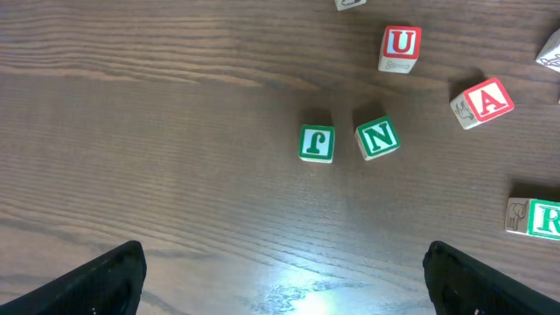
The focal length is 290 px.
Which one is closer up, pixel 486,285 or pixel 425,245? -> pixel 486,285
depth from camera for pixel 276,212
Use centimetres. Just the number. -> 28.3
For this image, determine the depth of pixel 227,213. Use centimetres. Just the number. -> 29.3
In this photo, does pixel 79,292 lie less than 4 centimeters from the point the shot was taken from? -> no
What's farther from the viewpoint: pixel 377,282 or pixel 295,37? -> pixel 295,37
